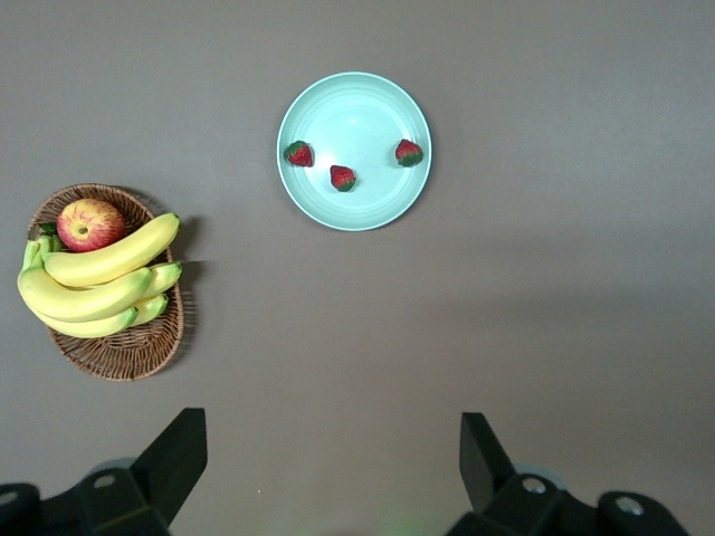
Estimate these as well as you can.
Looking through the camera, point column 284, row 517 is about 0.681 m away.
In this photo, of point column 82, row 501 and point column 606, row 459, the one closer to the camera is point column 82, row 501.
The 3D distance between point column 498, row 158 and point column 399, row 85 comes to 0.161 m.
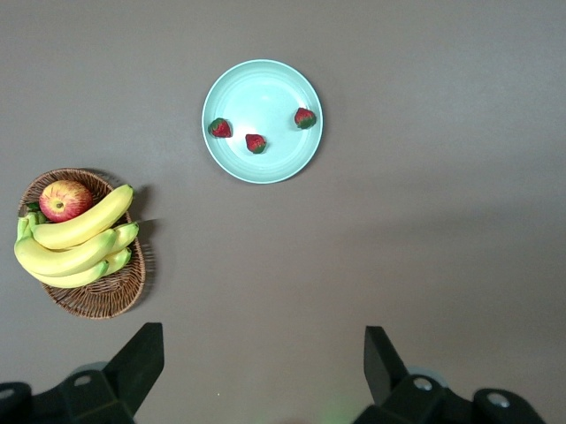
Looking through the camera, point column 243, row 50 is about 0.565 m away.
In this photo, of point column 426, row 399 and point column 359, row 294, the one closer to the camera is point column 426, row 399.
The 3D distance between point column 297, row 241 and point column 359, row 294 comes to 0.152 m.
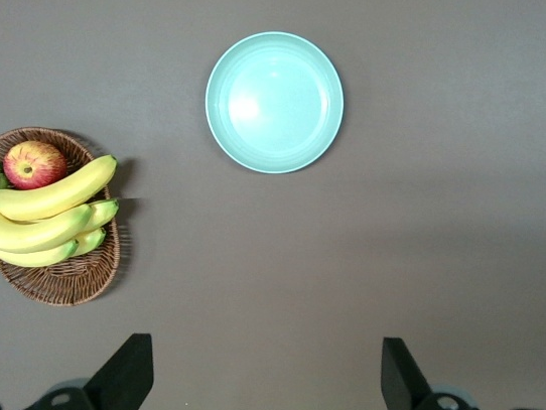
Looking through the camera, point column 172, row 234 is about 0.632 m away.
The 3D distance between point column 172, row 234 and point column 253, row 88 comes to 0.261 m.
